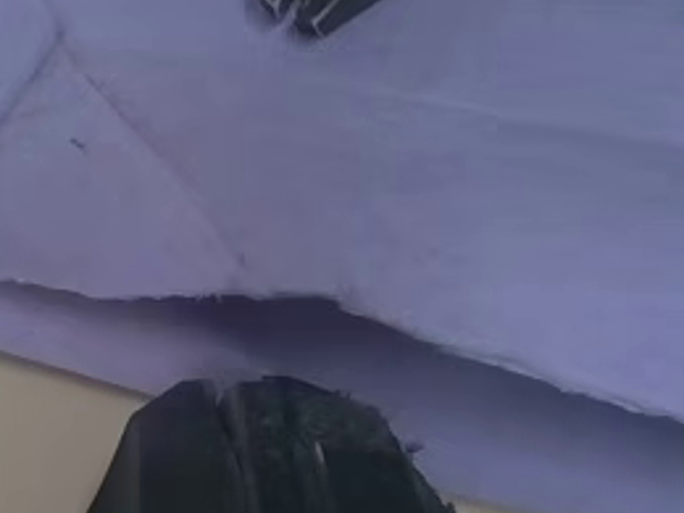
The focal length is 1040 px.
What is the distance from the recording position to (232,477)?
0.068m

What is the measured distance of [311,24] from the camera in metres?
0.116

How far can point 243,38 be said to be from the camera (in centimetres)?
11.3

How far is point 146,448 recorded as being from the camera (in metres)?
0.070

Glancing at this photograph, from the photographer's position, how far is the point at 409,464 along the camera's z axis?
7.2cm

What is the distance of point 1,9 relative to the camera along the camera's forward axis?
11.1 cm

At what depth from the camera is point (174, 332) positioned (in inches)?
3.77

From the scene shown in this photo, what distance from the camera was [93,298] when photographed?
93mm

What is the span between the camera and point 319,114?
4.27 inches

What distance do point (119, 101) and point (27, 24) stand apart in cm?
1.5

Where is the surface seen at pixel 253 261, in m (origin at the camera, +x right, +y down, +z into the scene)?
(-0.008, 0.001, 0.096)

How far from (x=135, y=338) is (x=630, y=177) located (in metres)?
0.052

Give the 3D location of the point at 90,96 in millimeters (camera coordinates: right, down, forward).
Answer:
(-26, -17, 106)

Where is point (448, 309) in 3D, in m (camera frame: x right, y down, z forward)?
(0.009, 0.005, 0.093)

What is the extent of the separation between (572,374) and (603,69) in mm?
43

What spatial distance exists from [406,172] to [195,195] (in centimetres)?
2.1
